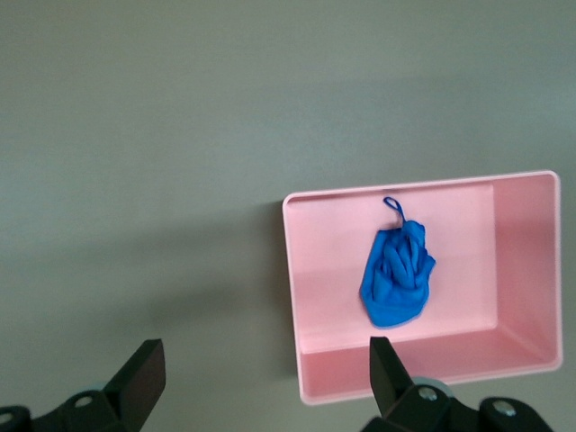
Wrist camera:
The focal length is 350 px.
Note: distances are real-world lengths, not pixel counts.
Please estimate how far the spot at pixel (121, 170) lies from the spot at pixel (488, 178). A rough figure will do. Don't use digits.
forty-four centimetres

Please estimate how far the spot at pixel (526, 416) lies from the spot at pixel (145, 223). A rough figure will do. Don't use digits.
forty-four centimetres

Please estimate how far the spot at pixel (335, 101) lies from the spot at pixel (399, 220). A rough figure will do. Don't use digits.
eighteen centimetres

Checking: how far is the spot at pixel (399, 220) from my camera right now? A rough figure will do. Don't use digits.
forty-eight centimetres

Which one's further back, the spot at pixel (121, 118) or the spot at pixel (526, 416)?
the spot at pixel (121, 118)

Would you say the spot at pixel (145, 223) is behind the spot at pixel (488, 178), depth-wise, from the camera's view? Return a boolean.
true

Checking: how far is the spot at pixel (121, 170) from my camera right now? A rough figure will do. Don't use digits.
forty-four centimetres

